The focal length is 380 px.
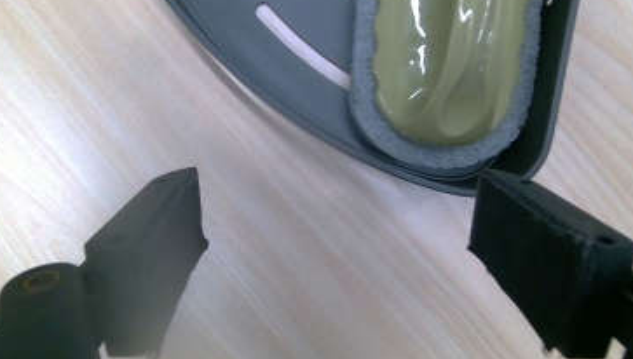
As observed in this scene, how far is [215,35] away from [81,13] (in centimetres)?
7.1

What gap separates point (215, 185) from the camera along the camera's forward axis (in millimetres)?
198

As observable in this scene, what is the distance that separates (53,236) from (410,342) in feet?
0.67

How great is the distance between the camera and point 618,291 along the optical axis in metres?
0.07

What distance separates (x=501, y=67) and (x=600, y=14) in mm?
86

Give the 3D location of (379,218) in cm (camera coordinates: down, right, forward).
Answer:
(2.1, 3.3, 20.2)

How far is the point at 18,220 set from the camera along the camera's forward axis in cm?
19.9

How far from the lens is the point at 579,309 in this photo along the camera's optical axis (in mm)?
69

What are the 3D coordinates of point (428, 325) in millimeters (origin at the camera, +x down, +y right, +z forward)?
(79, 61, 211)

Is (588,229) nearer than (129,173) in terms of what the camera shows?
Yes

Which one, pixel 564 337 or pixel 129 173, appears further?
pixel 129 173

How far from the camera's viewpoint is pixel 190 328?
0.687 feet

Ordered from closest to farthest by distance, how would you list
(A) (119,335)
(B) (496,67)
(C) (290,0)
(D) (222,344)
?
1. (A) (119,335)
2. (B) (496,67)
3. (C) (290,0)
4. (D) (222,344)

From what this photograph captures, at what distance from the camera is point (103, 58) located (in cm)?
18.8

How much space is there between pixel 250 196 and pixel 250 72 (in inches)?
2.52

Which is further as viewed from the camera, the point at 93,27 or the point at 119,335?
the point at 93,27

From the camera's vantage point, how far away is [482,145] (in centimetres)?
17.0

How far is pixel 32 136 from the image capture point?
0.19 meters

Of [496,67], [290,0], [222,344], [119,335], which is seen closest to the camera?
[119,335]

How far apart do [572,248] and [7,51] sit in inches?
9.83

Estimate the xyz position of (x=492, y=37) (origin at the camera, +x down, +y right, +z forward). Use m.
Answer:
(-0.055, 0.068, 0.147)

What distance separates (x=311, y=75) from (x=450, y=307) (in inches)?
5.69

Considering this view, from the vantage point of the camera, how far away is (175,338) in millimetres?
210
